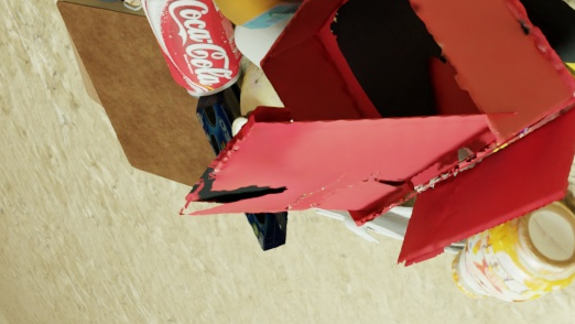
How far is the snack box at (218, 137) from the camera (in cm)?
90.4
